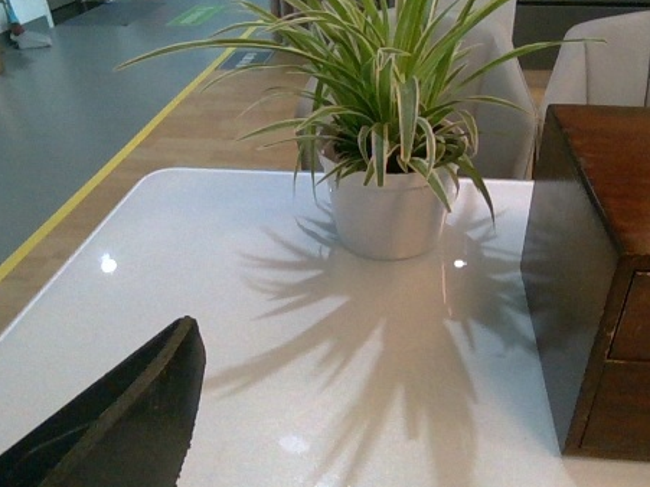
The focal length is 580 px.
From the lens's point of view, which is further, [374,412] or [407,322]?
[407,322]

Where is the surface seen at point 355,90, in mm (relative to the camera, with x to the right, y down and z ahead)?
(32, -158, 586)

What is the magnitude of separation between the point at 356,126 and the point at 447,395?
0.939 feet

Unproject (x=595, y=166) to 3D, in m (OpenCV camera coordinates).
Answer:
(0.208, -0.059, 0.423)

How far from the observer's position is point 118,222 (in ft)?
2.596

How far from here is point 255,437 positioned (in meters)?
0.493

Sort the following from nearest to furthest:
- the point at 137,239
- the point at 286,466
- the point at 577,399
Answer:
the point at 577,399, the point at 286,466, the point at 137,239

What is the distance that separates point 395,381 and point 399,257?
18.6cm

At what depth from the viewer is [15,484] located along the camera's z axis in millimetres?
67

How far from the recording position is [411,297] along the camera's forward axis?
0.629 meters

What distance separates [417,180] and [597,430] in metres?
0.296

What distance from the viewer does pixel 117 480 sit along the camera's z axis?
0.077 m

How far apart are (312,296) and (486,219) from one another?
0.874 ft

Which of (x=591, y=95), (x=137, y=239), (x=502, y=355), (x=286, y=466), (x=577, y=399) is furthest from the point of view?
(x=591, y=95)

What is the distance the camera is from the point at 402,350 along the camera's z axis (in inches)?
22.21

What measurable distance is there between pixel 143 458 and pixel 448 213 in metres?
0.711

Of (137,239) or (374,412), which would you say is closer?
(374,412)

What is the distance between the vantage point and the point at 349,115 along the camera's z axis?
0.599 m

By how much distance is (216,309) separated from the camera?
0.634 metres

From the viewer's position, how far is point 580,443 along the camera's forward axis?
17.16 inches

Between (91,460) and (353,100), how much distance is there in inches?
21.76

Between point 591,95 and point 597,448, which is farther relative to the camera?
point 591,95

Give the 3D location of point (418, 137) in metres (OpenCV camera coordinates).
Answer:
(0.093, -0.105, 0.560)
